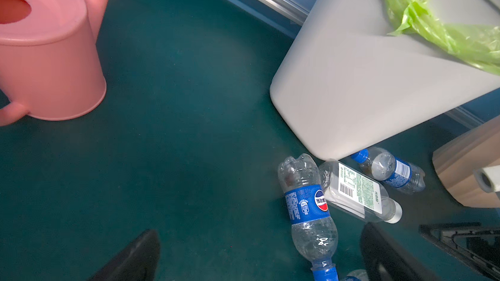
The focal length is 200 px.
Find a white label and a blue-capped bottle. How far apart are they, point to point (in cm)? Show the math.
White label: pixel (356, 186), depth ≈ 33.9 cm
Blue-capped bottle: pixel (315, 233), depth ≈ 25.6 cm
Offset in the image plane ≈ 10.0 cm
Depth offset = 33.9 − 25.6 = 8.3 cm
Total distance = √(offset in the image plane² + depth offset²) = √(10.0² + 8.3²) = 13.0 cm
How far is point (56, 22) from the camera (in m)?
0.18
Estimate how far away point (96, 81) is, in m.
0.24
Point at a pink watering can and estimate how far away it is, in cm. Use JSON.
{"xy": [37, 22], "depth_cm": 16.7}
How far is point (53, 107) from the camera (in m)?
0.22
